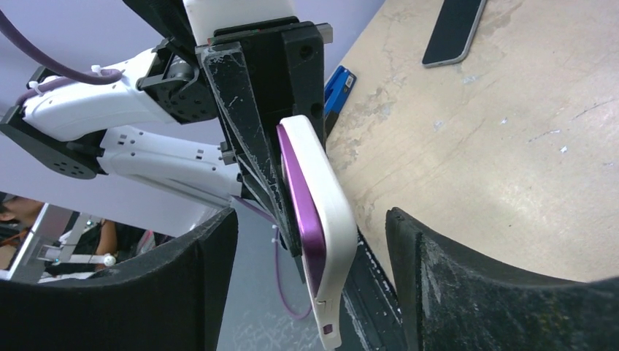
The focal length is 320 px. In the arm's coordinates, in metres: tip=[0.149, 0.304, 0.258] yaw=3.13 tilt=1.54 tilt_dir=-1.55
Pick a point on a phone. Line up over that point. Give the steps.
Phone: at (445, 42)
Spot straight below the gripper: (519, 303)
Error right in the image: about 0.036 m (as if seen from straight overhead; perspective puts the point's pixel left of the landing spot)
Error up in the image: about 0.354 m
Image right, in the arm's axes = (cos(yaw), sin(yaw)) = (cos(3.13), sin(3.13)) = (-1.000, 0.012)
Image up, in the arm's axes = (-sin(yaw), cos(yaw)) = (-0.012, -1.000)
Move = error right * image right + error up * image up = 0.036 * (-1.000, 0.012) + 0.354 * (-0.012, -1.000) = (-0.040, -0.354) m
Target = tip + move = (0.149, 0.304) + (-0.040, -0.354) = (0.109, -0.050) m
Length of the move = sqrt((-0.040)^2 + (-0.354)^2) = 0.356 m
Lined up already (within 0.02 m)? 0.356 >= 0.02, so no
